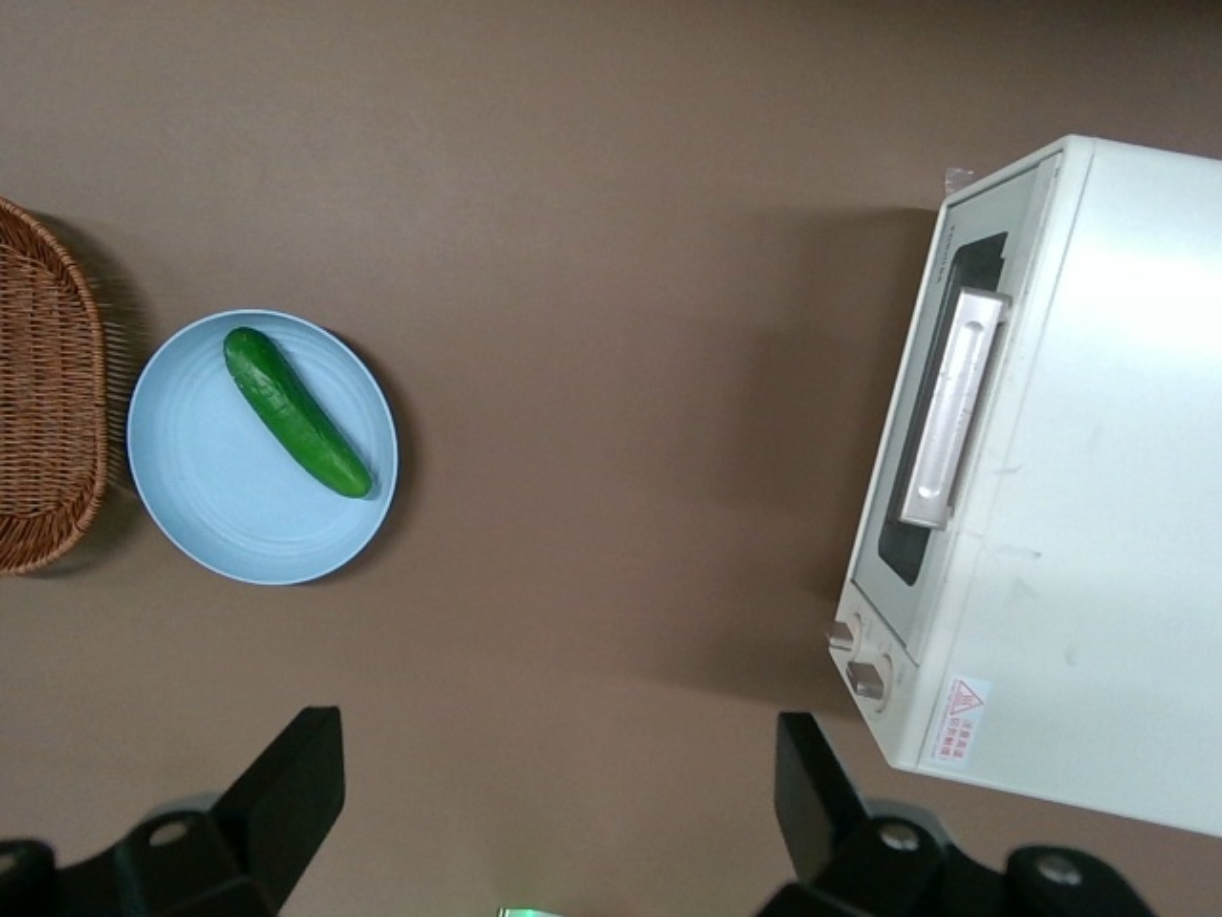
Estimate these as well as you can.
Given the white oven near column 1089, row 478 and the basket near column 42, row 392, return the one closer to the camera. Tell me briefly. -> The white oven, it seems.
Given the blue plate near column 210, row 507 and the oven door near column 932, row 411, return the one closer to the camera. Tell me briefly. -> The oven door, it seems.
Estimate the cucumber near column 296, row 411's real width, not how big it looks in the image. (in centimetres) Tell me briefly. -> 4 cm
What distance is the cucumber near column 296, row 411 from the camera at? (in centimetres) Tell me briefly. -> 57 cm.
